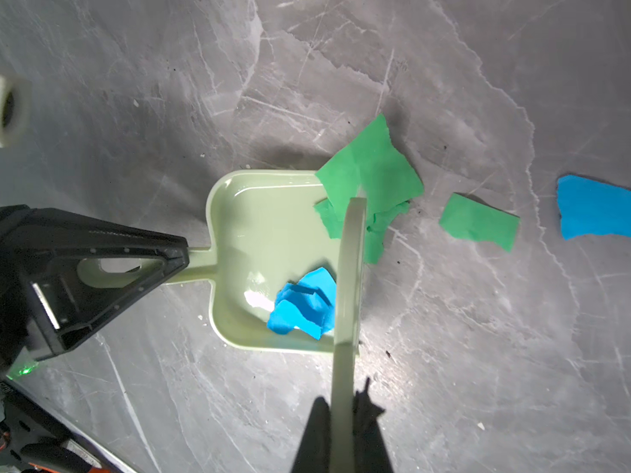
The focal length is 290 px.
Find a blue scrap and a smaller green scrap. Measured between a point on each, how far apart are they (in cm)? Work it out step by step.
Blue scrap: pixel (617, 213), depth ≈ 17.9 cm
Smaller green scrap: pixel (477, 217), depth ≈ 19.5 cm
Offset in the image plane ≈ 7.8 cm
Depth offset = 19.5 - 17.9 = 1.6 cm
Straight-line distance = √(offset in the image plane² + depth offset²) = √(7.8² + 1.6²) = 8.0 cm
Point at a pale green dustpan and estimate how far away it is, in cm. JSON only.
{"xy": [260, 228], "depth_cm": 22.8}
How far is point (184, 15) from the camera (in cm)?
21.6
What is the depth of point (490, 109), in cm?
18.6
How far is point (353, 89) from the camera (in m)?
0.200
